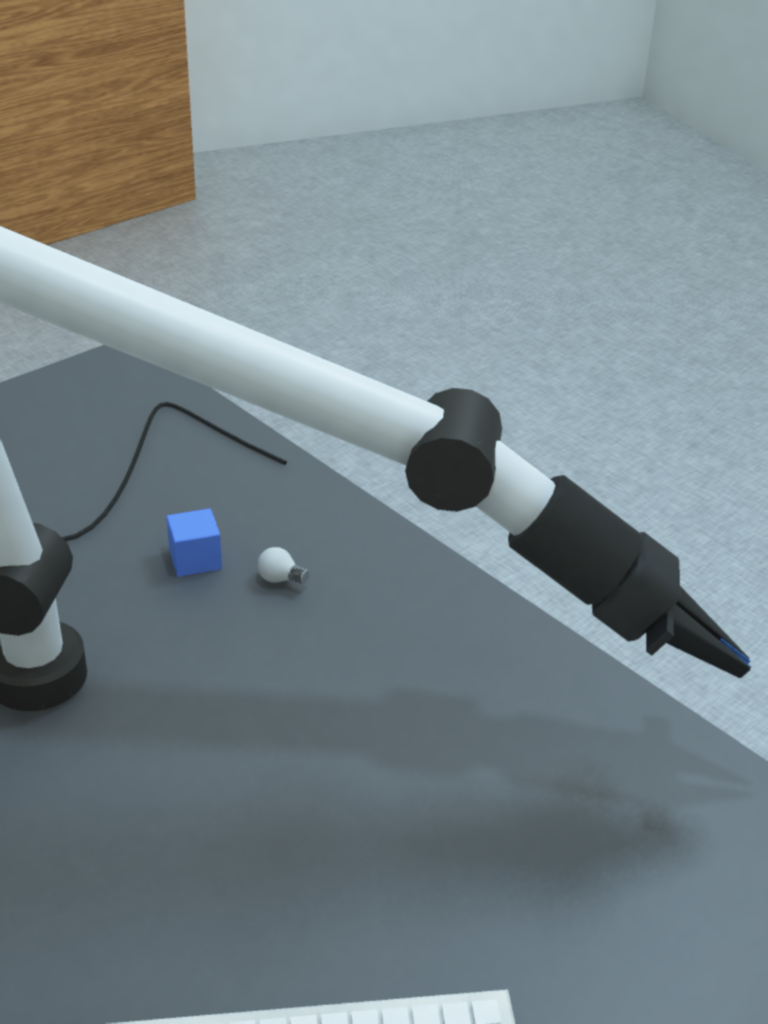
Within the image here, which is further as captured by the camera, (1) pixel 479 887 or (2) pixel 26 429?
(2) pixel 26 429

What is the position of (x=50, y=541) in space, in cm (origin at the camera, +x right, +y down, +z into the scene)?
(-25.6, 2.3, 100.9)

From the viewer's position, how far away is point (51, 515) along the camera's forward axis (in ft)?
4.105

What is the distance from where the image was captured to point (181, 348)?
85.5 cm

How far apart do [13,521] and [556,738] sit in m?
0.448

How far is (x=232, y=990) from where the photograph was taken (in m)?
0.849

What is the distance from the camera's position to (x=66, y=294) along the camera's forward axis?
2.756 feet

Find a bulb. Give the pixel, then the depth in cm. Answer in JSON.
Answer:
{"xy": [280, 567], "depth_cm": 116.1}

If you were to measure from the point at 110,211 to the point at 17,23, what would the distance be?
58.0 cm

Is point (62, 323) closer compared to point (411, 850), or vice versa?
point (62, 323)

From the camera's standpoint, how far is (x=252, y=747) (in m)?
1.020

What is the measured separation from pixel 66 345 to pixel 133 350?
2.353 m

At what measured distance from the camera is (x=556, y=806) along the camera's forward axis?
98.1cm

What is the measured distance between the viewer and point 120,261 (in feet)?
11.434

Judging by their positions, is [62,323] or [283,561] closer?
[62,323]

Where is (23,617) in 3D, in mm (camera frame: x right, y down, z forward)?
(-271, 79, 987)

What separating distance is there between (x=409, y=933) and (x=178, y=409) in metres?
0.691

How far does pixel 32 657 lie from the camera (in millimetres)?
1028
